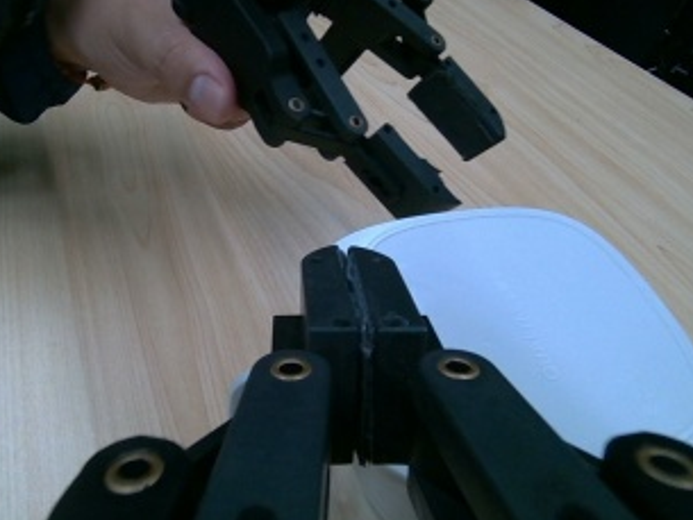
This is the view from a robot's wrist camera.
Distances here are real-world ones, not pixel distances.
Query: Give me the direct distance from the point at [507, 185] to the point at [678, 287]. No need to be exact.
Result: about 12 cm
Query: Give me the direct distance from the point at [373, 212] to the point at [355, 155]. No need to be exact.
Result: about 14 cm
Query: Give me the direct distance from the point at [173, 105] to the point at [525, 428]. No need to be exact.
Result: about 37 cm
